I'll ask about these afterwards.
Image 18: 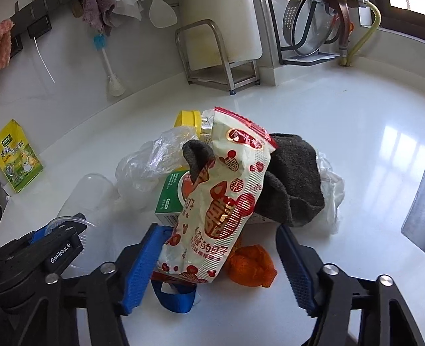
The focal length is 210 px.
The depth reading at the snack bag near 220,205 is 9.9 centimetres.
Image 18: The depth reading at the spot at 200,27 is 35.7 centimetres.
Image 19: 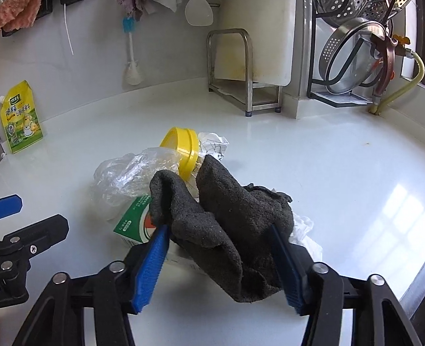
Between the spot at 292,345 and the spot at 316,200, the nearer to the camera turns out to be the spot at 292,345.
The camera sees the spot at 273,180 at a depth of 22.6 centimetres.
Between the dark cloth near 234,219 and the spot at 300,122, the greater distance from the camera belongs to the spot at 300,122.
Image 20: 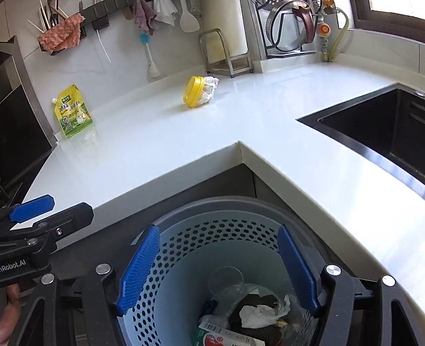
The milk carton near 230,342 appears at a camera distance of 26.2 centimetres.
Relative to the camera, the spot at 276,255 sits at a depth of 28.6 centimetres.
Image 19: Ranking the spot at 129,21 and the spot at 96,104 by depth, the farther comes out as the spot at 96,104.
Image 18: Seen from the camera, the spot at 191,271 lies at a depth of 9.9 centimetres.
